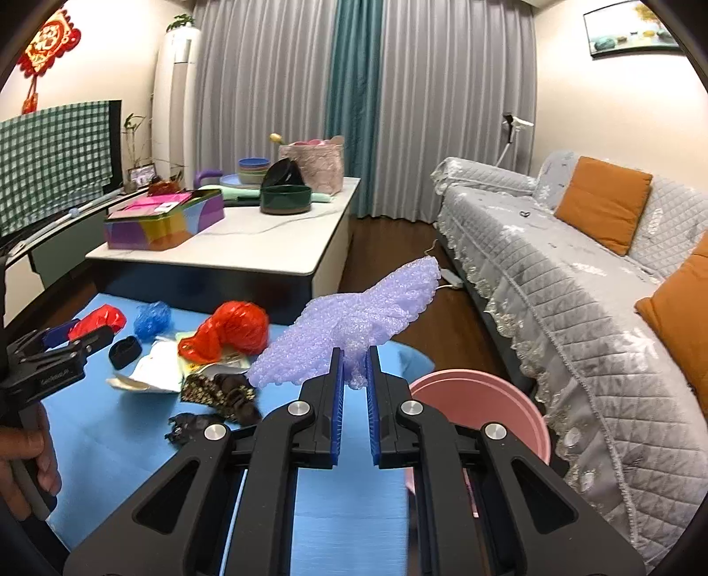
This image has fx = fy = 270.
white wrapper visible? Answer in JSON.
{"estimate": true}
What's the z-distance of the white-topped coffee table near [248, 248] from the camera in inches? Answer in JSON.
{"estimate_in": 17.6}
Which is the closer of the two, the surface at [228, 411] or the grey covered sofa near [575, 288]? Answer in JSON.
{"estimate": "surface at [228, 411]"}
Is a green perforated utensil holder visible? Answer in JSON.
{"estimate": false}
